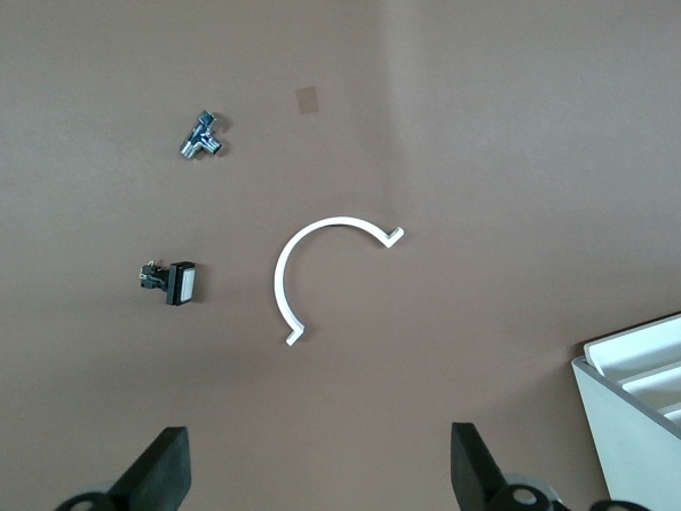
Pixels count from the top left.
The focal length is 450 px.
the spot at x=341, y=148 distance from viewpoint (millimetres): 537
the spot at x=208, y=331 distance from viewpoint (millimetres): 569
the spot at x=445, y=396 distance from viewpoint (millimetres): 577
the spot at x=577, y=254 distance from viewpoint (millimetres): 551
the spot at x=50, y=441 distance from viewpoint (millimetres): 592
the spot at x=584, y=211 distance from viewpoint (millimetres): 544
